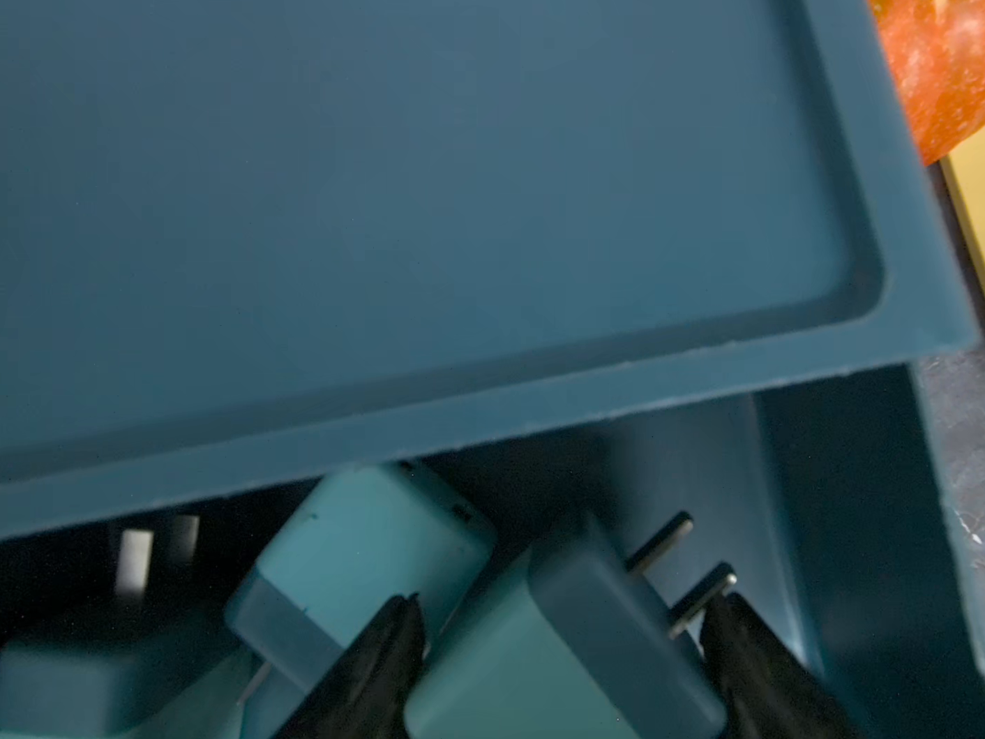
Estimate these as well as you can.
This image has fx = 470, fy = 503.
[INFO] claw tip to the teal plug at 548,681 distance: 0.026 meters
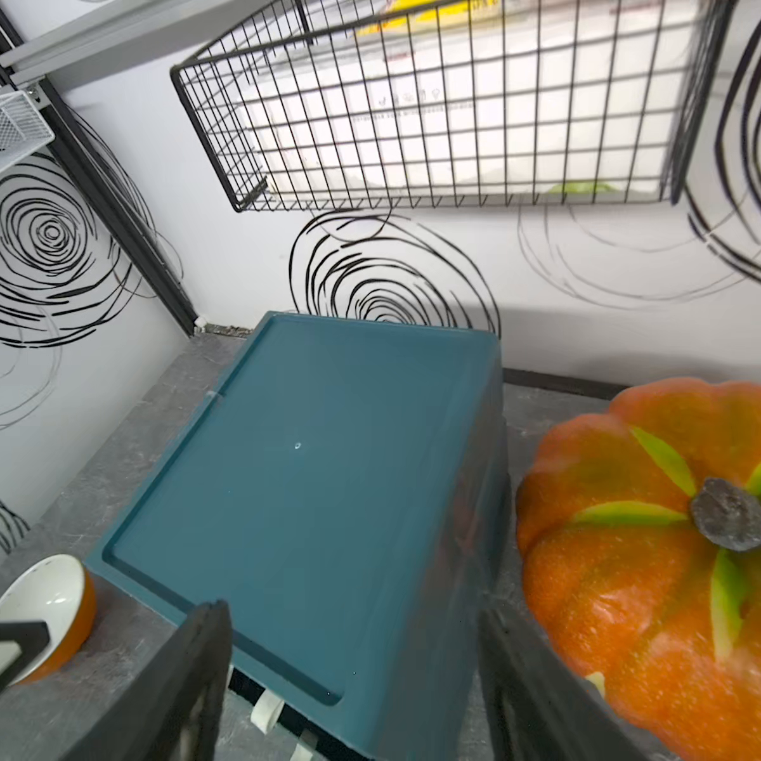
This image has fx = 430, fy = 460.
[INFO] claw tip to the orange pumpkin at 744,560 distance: 0.256 meters
